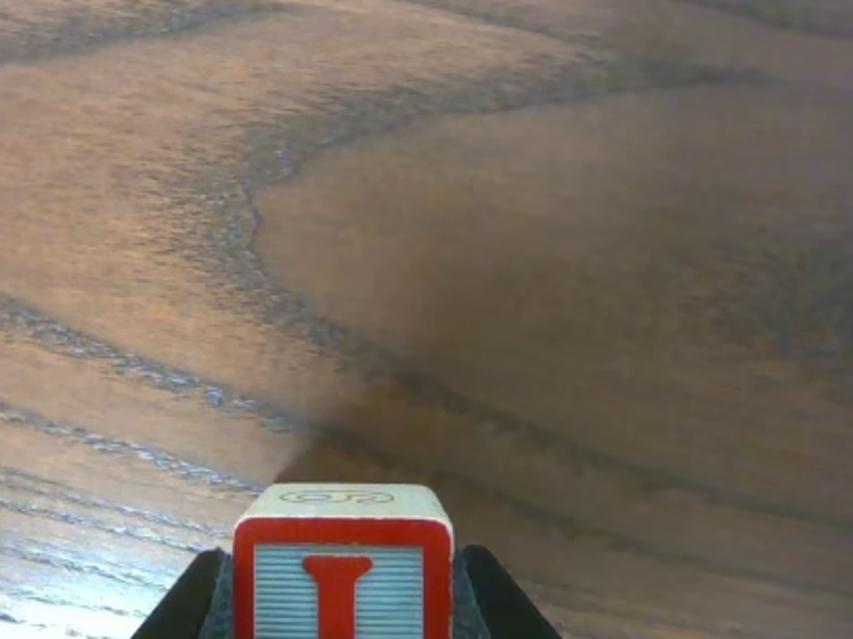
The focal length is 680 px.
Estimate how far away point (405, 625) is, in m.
0.078
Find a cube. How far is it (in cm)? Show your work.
Location: (342, 545)
Endpoints: (235, 609), (449, 609)
Size in pixels = 449 - 235 = 214 px
Actual size ≈ 2.5 cm
Distance from the camera = focal length × actual size / size in pixels = 680 × 2.5 / 214 = 7.9 cm
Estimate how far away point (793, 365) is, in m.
0.119
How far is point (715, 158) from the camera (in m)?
0.121
